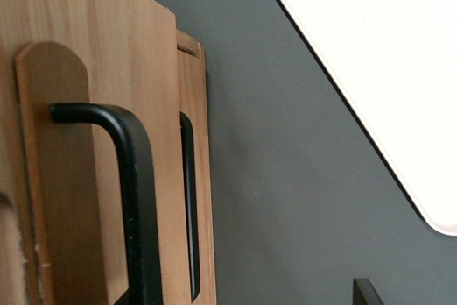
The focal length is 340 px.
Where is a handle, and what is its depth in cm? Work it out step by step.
Position in the image: (188, 140)
Opposite edges: (186, 114), (195, 298)
Size in pixels = sqrt((195 - 186)**2 + (298 - 114)**2) = 184 px
Actual size ~ 15.6 cm
Depth = focal length * actual size / size in pixels = 340 * 15.6 / 184 = 28.8 cm
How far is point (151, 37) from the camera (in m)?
0.212
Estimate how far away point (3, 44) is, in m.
0.119
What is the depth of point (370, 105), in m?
0.359
